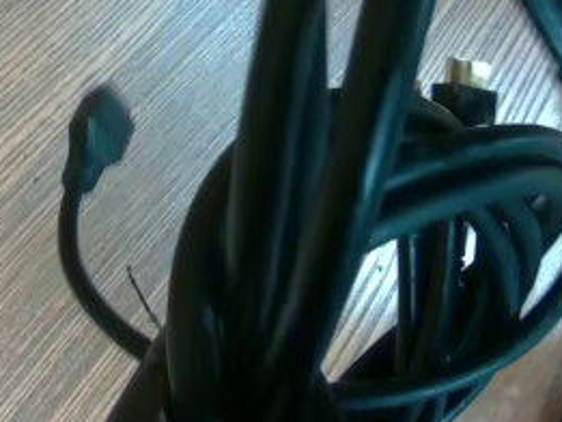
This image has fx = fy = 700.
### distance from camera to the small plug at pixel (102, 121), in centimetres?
31.9 cm

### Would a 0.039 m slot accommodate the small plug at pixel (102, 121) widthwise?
Yep

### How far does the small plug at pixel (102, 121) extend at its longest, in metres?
0.047 m

